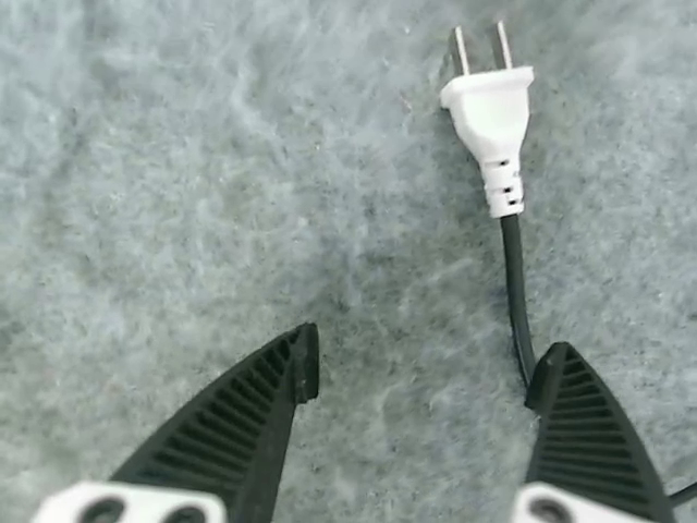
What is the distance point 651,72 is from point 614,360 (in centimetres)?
9.2

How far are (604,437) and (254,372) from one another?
0.069 metres

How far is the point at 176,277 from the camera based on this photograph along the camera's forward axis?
0.445ft

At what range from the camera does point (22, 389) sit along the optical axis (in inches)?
5.16

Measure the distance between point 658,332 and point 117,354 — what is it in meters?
0.166

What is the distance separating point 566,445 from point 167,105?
124 millimetres

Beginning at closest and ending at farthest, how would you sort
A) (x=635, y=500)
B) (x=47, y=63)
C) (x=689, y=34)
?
(x=635, y=500), (x=47, y=63), (x=689, y=34)

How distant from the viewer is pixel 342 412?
0.472 ft

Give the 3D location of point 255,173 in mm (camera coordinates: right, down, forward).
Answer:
(-25, -23, 138)

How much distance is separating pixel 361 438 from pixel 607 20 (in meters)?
0.148

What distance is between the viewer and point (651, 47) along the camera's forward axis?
0.157m

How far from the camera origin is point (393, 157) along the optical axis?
0.471ft

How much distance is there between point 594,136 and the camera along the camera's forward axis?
15.5 centimetres

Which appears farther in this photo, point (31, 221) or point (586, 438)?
point (31, 221)

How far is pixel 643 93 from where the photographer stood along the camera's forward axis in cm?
15.7

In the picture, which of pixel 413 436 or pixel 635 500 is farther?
pixel 413 436

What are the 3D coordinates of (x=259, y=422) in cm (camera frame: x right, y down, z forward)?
(-1.6, 3.2, 9.6)

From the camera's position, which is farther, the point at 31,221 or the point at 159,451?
the point at 31,221

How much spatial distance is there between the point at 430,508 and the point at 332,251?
0.083 m

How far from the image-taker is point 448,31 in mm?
145

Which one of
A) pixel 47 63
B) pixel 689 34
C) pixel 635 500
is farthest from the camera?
pixel 689 34

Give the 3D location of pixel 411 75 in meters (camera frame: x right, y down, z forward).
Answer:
(0.020, -0.052, 0.143)

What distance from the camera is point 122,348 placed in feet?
0.440
